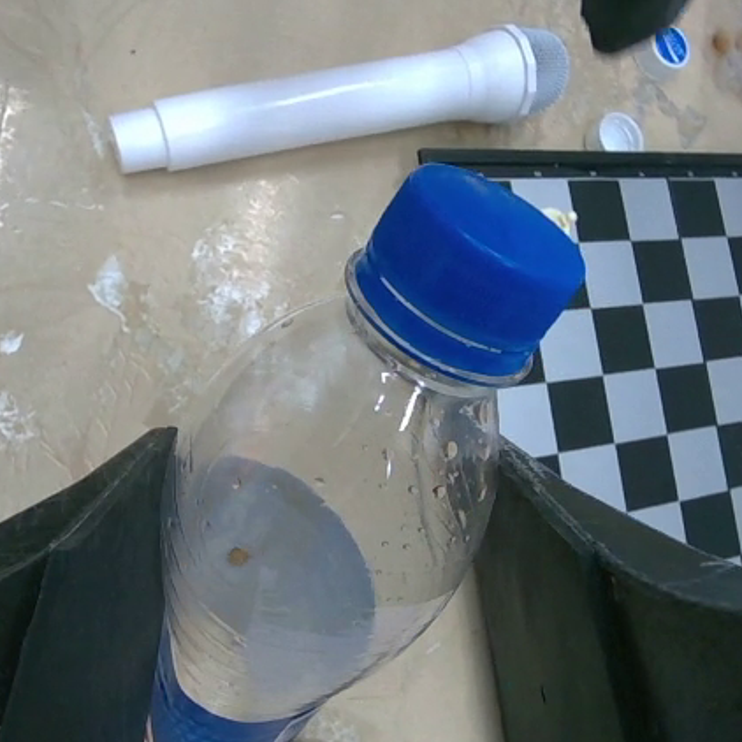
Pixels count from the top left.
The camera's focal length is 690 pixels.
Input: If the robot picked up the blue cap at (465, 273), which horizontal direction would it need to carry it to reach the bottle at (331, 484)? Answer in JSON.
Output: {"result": "left"}
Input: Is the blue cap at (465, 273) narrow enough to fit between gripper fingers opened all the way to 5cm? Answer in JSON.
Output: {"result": true}
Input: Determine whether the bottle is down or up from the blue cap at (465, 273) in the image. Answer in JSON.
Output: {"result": "down"}
